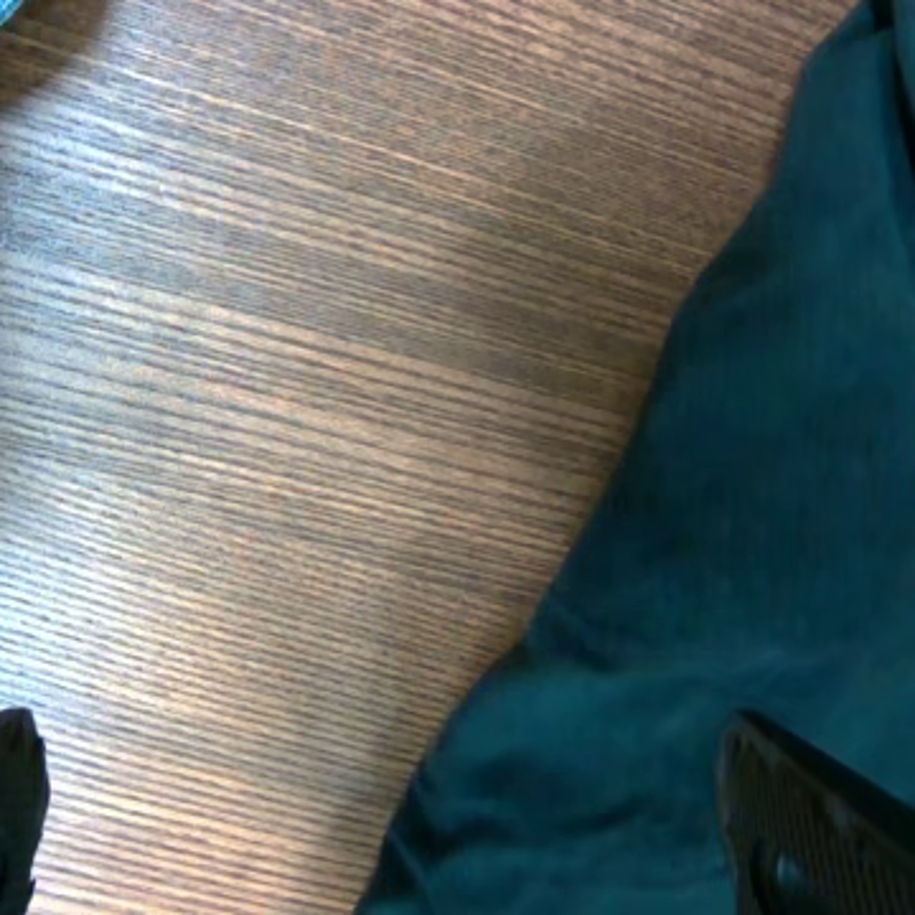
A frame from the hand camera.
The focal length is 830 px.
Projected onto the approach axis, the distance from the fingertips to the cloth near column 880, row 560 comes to 69 mm.
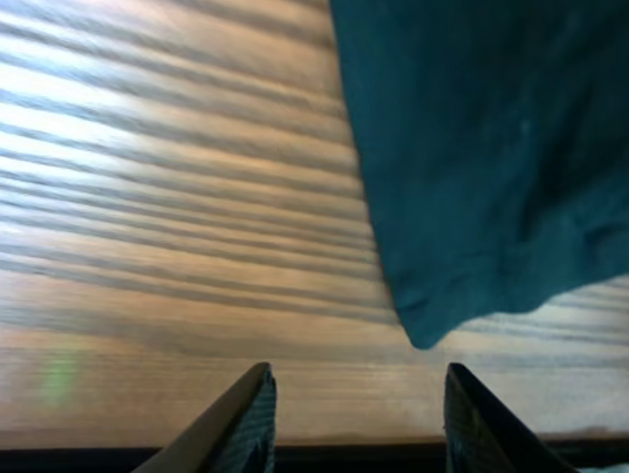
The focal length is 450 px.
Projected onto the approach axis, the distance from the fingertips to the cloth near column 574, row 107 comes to 50 mm.
